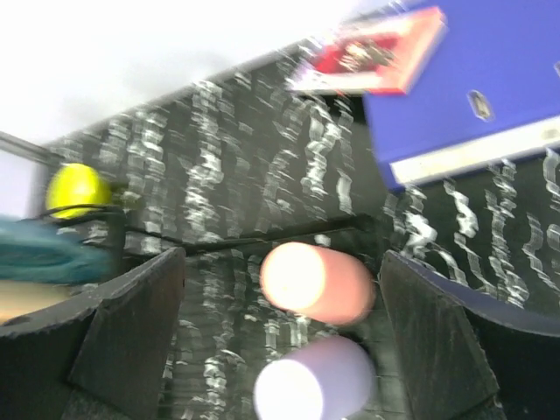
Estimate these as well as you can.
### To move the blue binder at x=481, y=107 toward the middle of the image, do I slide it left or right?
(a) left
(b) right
(a)

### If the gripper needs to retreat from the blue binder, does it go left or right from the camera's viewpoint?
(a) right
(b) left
(b)

